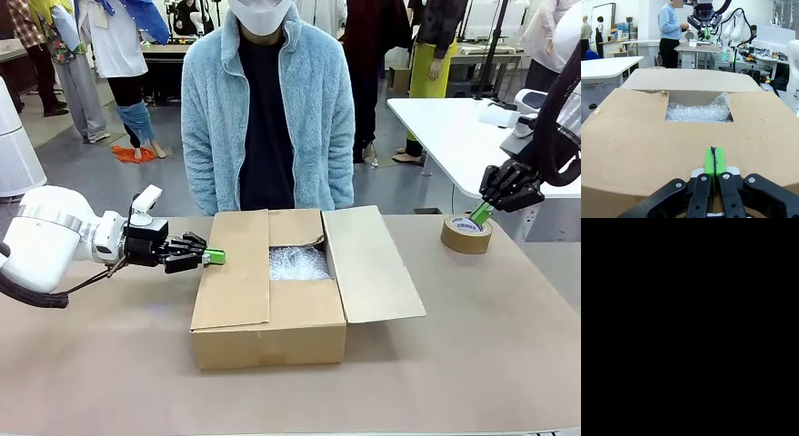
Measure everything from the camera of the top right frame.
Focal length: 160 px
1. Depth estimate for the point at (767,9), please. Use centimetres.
Approximately 350.7 centimetres.
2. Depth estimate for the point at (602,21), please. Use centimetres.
Approximately 359.0 centimetres.
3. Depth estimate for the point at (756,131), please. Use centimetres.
Approximately 20.4 centimetres.
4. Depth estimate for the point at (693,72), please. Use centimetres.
Approximately 44.5 centimetres.
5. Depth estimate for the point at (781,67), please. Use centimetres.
Approximately 211.7 centimetres.
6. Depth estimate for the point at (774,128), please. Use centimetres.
Approximately 21.5 centimetres.
